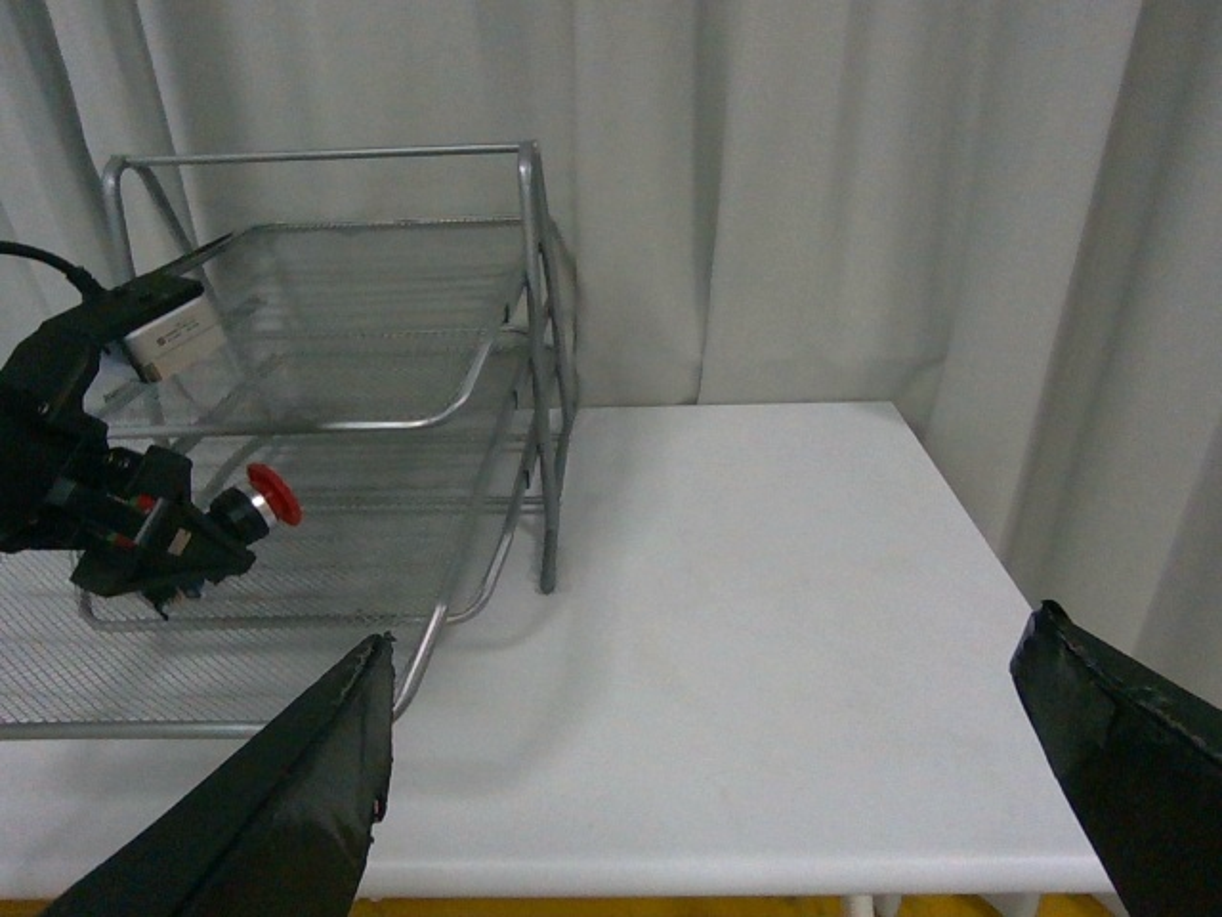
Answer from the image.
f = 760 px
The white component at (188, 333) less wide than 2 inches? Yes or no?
Yes.

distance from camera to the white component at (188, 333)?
0.324 meters.

